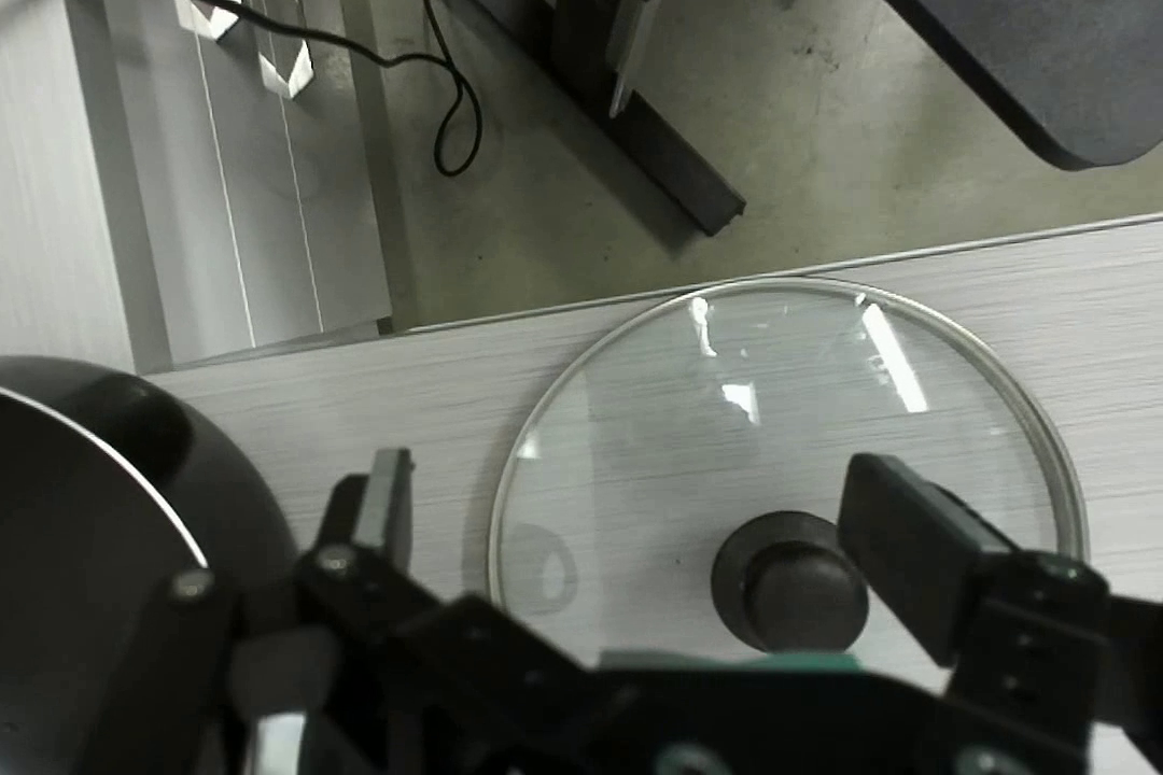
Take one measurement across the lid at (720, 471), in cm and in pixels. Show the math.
Real span ≈ 24.3 cm
Opposite edges: (509, 459), (1079, 492)
Apparent span = sqrt((1079 - 509)^2 + (492 - 459)^2) = 571 px
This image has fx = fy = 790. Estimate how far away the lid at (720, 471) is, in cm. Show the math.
Depth = focal length * real span / apparent span = 790 * 24.3 / 571 = 33.6 cm
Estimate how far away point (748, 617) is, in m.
0.317
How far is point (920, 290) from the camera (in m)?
0.341
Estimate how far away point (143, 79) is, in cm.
44.1
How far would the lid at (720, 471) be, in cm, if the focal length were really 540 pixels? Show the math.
Depth = focal length * real span / apparent span = 540 * 24.3 / 571 = 23.0 cm
